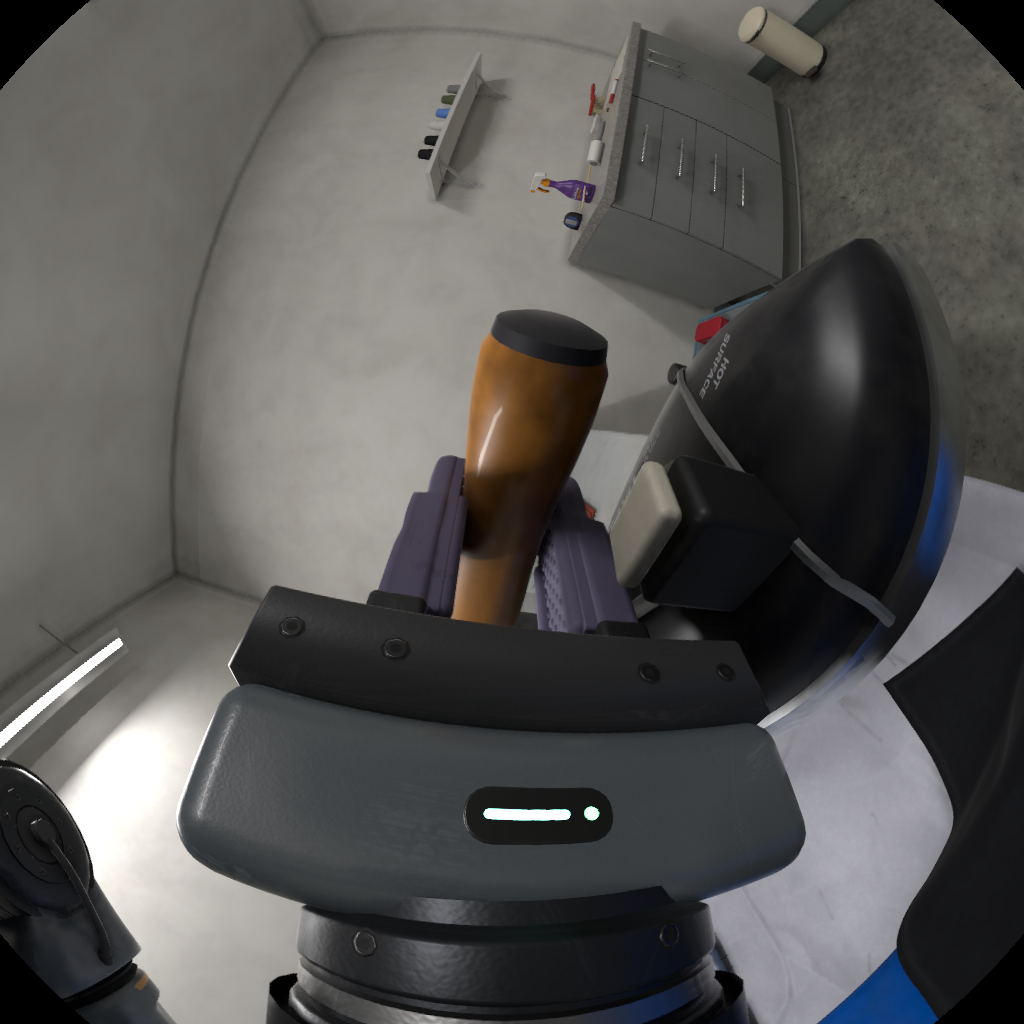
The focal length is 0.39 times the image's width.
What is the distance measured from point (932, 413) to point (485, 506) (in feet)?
0.405

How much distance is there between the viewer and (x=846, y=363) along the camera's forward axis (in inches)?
2.48

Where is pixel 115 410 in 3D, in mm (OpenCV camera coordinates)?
(-1710, -438, 1076)

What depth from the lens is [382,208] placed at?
1.395m

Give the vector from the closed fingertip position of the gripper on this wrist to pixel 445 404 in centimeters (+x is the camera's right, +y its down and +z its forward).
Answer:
(-27.7, -44.7, 147.5)

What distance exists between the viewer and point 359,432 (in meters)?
1.628

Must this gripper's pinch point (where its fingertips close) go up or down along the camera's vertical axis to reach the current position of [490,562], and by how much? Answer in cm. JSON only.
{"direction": "down", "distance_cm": 2.2}

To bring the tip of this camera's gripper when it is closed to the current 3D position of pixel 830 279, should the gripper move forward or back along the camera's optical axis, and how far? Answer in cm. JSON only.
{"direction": "back", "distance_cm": 8.7}

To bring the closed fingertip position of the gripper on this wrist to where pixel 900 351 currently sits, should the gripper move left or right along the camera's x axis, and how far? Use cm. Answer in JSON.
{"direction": "right", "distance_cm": 9.1}

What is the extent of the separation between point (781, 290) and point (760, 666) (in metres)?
0.105

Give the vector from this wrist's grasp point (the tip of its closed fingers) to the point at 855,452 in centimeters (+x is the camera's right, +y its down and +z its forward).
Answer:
(7.6, -0.7, -9.2)

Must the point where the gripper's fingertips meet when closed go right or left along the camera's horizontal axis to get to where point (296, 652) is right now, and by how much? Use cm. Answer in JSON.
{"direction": "left", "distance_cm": 3.0}

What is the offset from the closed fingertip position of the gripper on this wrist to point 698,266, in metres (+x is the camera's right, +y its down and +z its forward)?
(0.714, -0.930, 1.056)

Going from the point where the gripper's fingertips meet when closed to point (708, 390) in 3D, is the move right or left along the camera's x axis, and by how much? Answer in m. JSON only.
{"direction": "right", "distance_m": 0.065}

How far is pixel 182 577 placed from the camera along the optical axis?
1.697 meters

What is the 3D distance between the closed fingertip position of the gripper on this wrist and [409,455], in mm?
1592

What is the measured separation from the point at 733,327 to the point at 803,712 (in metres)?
0.121

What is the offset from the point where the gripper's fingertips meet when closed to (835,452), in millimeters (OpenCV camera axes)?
(72, -7, -88)

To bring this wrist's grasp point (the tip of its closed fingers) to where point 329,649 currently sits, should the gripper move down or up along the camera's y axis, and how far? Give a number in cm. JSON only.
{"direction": "down", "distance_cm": 2.7}

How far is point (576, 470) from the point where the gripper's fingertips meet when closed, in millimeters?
936
